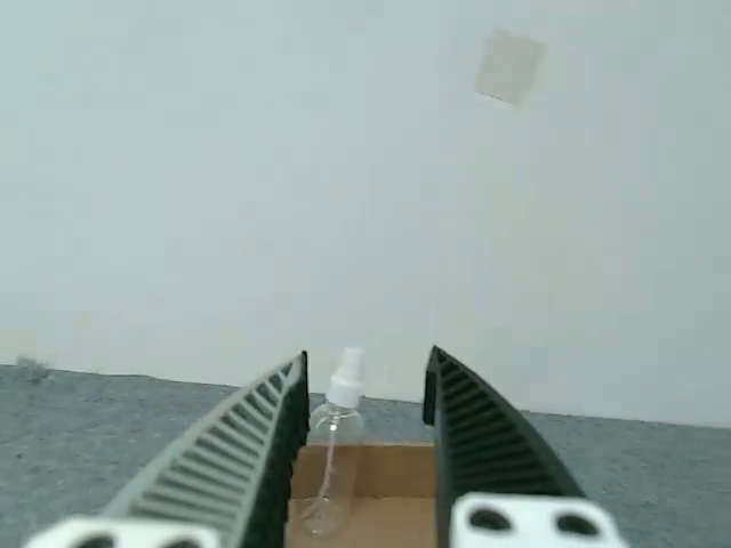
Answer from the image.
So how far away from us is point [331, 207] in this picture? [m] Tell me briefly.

The depth is 0.504m.

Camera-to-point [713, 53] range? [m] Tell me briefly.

Around 0.453m.

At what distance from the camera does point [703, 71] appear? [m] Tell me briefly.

Close to 0.459m.

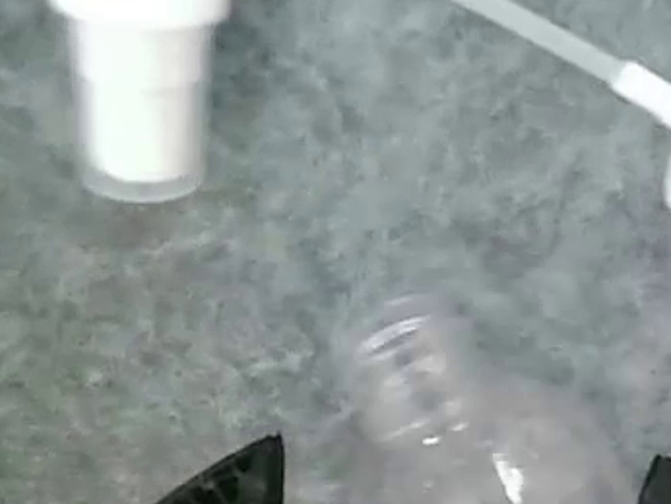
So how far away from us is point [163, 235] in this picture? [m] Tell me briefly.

The depth is 0.146m.

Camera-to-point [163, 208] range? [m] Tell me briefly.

Around 0.145m.

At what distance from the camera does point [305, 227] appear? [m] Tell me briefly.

Close to 0.144m.

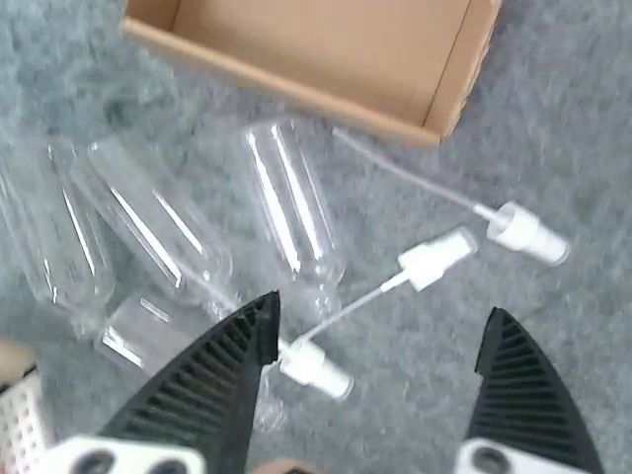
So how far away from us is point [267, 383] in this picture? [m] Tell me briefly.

The depth is 0.279m.

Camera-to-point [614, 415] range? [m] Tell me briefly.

Around 0.278m.

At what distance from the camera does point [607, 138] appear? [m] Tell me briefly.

Close to 0.256m.

